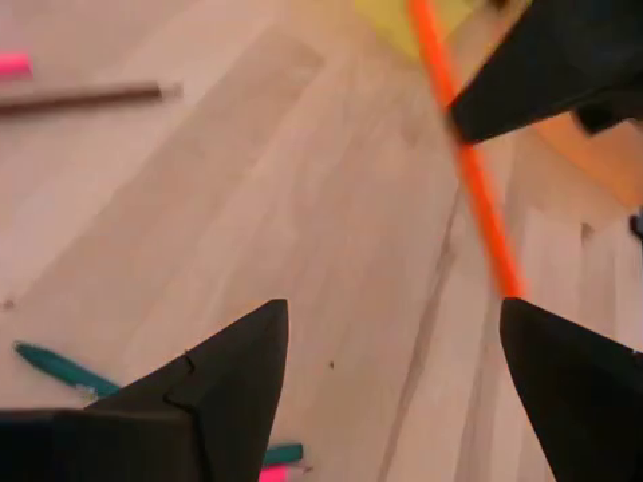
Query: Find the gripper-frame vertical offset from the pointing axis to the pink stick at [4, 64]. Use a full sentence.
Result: The up/down offset of the pink stick at [4, 64] from the tool axis, in gripper coordinates, is 6.7 cm up.
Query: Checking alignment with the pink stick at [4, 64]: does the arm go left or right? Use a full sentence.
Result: To center on the pink stick at [4, 64], the arm must translate left.
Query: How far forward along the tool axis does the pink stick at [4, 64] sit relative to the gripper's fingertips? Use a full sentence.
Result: Moving straight along its axis, the tool tip reaches the level of the pink stick at [4, 64] after 13.2 cm.
